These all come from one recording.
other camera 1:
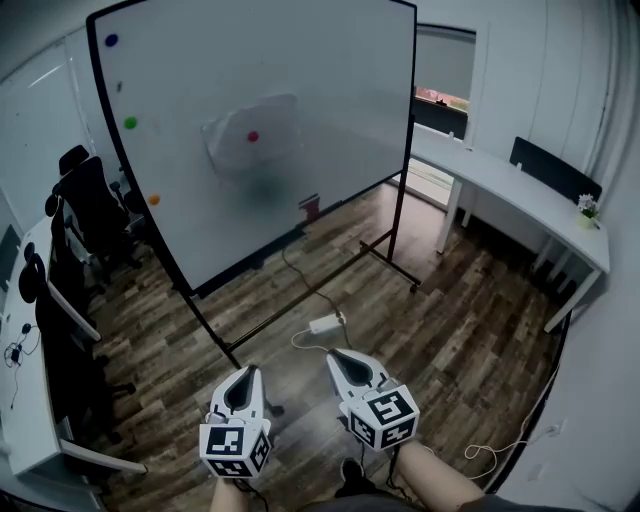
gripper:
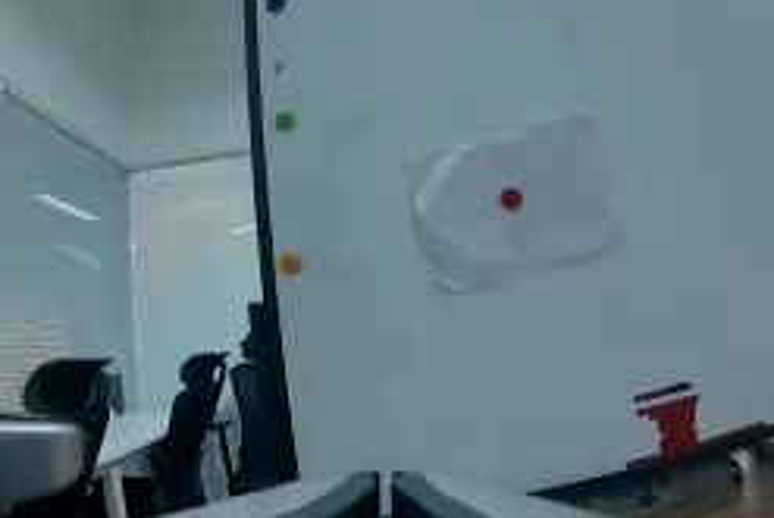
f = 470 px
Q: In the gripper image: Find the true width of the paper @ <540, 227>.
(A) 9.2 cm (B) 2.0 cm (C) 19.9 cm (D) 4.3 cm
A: C
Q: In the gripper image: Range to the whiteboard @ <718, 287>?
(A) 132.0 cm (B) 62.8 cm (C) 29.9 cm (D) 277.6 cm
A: B
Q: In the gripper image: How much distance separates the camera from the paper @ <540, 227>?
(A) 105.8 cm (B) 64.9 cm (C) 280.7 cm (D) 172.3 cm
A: B
